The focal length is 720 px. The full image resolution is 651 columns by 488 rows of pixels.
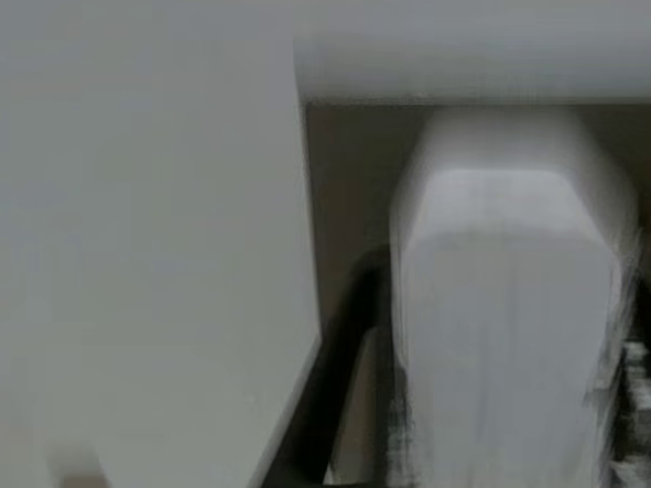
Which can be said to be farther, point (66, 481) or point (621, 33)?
point (66, 481)

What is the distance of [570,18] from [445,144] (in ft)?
0.115

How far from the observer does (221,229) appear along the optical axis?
0.174m

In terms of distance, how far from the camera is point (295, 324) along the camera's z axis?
6.86 inches

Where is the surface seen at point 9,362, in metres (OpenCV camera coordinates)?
(-0.080, 0.031, 0.198)

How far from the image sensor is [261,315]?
0.578 feet

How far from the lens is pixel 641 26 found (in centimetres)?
13.9

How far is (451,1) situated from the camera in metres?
0.148

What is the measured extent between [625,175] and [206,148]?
92 millimetres

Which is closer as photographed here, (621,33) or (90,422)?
(621,33)

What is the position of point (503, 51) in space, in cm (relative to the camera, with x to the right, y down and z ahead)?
(3.6, -3.9, 14.7)

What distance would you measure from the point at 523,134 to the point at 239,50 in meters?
0.063

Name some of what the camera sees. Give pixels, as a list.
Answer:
- adapter (505, 361)

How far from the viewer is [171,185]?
17.4 cm

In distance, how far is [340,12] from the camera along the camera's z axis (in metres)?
0.155

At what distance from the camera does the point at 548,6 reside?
14.3 centimetres

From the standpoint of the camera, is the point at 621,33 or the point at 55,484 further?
the point at 55,484

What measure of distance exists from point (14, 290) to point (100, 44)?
0.065 meters
